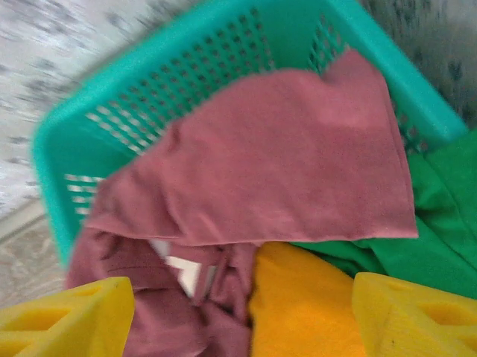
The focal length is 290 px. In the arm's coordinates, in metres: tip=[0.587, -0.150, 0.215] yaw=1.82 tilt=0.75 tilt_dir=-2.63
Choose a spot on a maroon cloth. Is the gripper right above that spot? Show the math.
Maroon cloth: at (292, 155)
Spot straight below the gripper: (276, 276)
Error right in the picture ≈ 0.015 m
Error up in the picture ≈ 0.071 m
Picture right, in the arm's axes = (cos(yaw), sin(yaw)) = (cos(1.82), sin(1.82)) = (-0.247, 0.969)
Picture up, in the arm's axes = (-sin(yaw), cos(yaw)) = (-0.969, -0.247)
Move = error right × picture right + error up × picture up = 0.015 × (-0.247, 0.969) + 0.071 × (-0.969, -0.247) = (-0.073, -0.003) m
New position = tip + move = (0.587, -0.150) + (-0.073, -0.003) = (0.514, -0.153) m
Length of the move = √((-0.073)² + (-0.003)²) = 0.073 m
Lined up (within 0.02 m)? 0.073 ≥ 0.02, so no
